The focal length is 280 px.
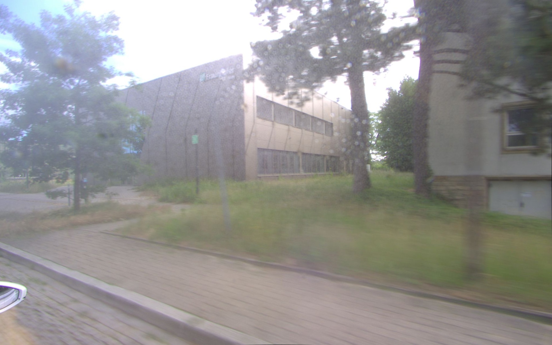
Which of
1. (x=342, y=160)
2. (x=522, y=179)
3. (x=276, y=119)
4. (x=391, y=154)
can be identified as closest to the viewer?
(x=522, y=179)

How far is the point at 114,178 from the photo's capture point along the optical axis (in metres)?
9.52

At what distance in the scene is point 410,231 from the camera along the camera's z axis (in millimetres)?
5463

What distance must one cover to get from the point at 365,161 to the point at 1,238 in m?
11.4

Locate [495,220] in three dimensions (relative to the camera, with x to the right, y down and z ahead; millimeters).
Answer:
(4231, 801, 5459)

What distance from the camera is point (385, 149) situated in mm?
46466

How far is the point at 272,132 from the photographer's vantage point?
24.5 metres

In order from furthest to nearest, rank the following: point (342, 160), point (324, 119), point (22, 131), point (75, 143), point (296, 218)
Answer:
point (342, 160), point (324, 119), point (22, 131), point (75, 143), point (296, 218)

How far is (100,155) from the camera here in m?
9.54

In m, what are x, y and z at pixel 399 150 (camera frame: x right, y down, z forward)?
(19.65, -4.15, 45.18)

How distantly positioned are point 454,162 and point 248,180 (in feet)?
43.7

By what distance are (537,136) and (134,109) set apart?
11771 millimetres

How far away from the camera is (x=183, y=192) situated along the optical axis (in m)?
14.0

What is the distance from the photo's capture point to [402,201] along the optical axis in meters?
9.26

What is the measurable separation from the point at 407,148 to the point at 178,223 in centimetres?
4561

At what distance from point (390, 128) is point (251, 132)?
108 feet

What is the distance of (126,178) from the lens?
10597 millimetres

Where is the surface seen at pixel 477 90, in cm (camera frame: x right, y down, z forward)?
(221, -92, 310)

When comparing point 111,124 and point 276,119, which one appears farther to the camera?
point 276,119

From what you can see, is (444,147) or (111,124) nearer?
(111,124)

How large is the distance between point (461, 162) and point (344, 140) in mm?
26678

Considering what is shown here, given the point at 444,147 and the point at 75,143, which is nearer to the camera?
the point at 75,143

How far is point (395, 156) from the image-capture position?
45279mm
